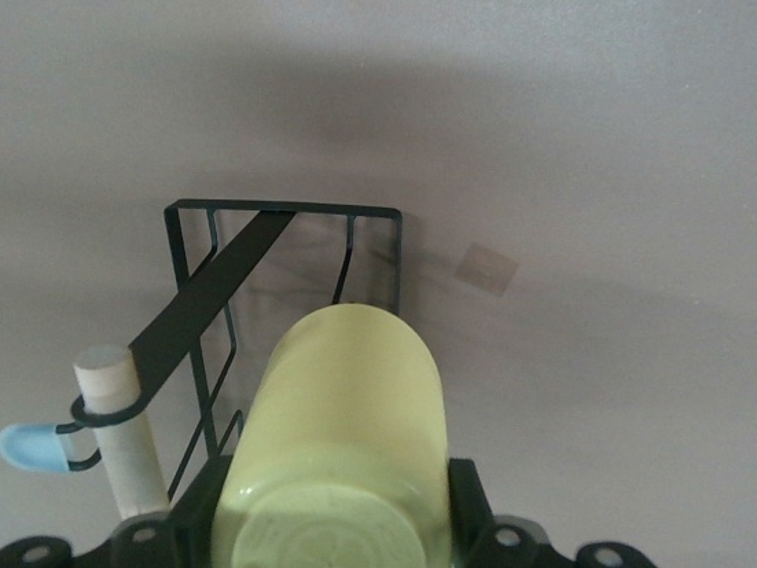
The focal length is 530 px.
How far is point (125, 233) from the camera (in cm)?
31.7
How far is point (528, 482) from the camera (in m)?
0.363
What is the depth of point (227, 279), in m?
0.212
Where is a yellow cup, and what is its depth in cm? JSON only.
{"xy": [331, 524], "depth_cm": 11.5}
